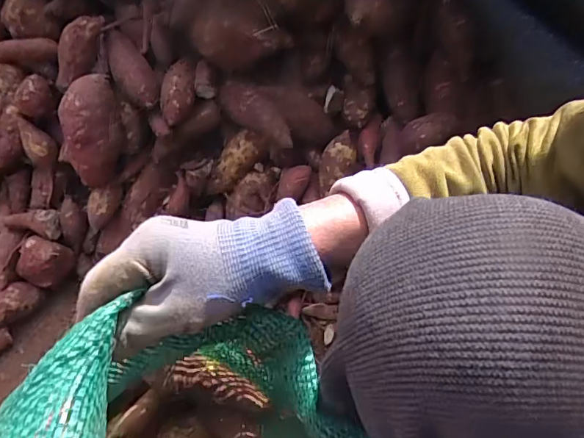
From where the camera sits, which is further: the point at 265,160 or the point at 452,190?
the point at 265,160

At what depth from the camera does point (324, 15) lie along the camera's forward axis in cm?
58.1

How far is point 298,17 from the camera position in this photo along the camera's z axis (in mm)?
591

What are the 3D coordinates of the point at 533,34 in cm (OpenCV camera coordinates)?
(23.2, -17.7, 42.5)

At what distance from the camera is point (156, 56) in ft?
1.941

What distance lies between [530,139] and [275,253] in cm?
19.6

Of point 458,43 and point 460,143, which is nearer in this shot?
point 460,143

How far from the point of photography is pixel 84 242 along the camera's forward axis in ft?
2.026

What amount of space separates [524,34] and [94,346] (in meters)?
0.455

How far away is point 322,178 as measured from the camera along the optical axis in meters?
0.579

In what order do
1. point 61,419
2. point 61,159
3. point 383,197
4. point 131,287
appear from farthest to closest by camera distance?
point 61,159, point 383,197, point 131,287, point 61,419

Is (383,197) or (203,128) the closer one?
(383,197)

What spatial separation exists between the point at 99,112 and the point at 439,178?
40.9cm

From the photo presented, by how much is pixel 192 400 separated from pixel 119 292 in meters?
0.195

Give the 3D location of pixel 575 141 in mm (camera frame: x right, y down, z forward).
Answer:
(171, -47, 267)

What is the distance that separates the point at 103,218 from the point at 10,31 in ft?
0.909

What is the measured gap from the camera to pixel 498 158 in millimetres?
319

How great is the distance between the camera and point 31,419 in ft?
0.680

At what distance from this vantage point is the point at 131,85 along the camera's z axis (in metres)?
0.555

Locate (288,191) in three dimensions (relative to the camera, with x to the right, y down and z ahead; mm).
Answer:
(-5, -36, 581)

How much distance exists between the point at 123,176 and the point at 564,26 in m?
0.531

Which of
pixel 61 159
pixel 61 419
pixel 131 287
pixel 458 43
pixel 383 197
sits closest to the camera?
pixel 61 419

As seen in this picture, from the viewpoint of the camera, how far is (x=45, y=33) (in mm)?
594
